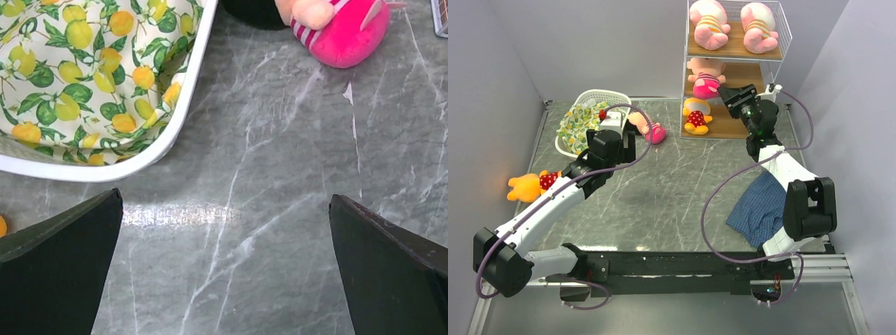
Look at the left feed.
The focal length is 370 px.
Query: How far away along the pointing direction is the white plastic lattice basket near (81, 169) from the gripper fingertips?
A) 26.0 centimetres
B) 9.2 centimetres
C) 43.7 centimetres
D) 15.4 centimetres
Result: B)
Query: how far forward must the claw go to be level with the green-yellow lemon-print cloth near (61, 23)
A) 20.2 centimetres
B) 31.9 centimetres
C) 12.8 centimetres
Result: A)
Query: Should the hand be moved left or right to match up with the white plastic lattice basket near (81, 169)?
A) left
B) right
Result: A)
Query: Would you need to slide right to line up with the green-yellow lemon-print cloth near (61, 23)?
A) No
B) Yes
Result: A)
